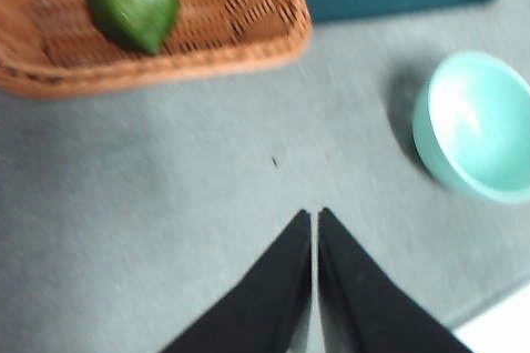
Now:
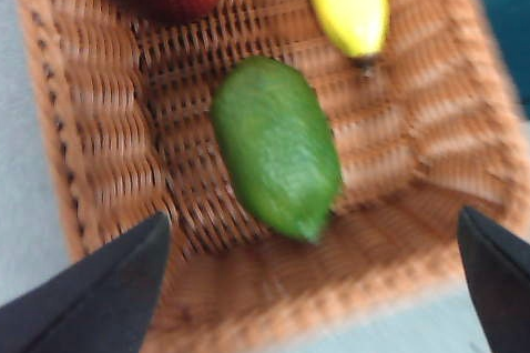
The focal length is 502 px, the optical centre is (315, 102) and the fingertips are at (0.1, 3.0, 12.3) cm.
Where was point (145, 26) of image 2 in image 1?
out of view
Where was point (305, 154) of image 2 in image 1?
out of view
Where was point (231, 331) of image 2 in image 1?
[84, 72]
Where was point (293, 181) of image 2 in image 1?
out of view
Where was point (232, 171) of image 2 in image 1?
out of view
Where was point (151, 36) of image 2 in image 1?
out of view
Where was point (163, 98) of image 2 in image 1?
out of view
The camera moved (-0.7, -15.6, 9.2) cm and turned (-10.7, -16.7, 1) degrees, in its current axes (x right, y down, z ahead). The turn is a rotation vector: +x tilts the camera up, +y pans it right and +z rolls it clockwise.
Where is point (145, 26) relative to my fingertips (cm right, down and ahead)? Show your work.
In image 1: out of view, so can't triangulate
Estimated depth ≈ 26.8 cm
Right of the camera = (x − centre x) × depth / focal length = (145 − 315) × 26.8 / 502 = -9.1 cm
Down from the camera = (y − centre y) × depth / focal length = (26 − 102) × 26.8 / 502 = -4.1 cm
From the fingertips = (right, down, depth) − fingertips = (-9.1, -4.1, 26.8) − (0.1, 3.0, 12.3) = (-9.2, -7.1, 14.5) cm
Is that point where the fingertips would close? no
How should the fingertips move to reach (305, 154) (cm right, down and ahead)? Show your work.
In image 1: out of view, so can't triangulate
Estimated depth ≈ 21.6 cm
Right of the camera = (x − centre x) × depth / focal length = (305 − 315) × 21.6 / 502 = -0.4 cm
Down from the camera = (y − centre y) × depth / focal length = (154 − 102) × 21.6 / 502 = 2.2 cm
From the fingertips = (right, down, depth) − fingertips = (-0.4, 2.2, 21.6) − (0.1, 3.0, 12.3) = (-0.5, -0.8, 9.3) cm
Is that point where the fingertips would close? no
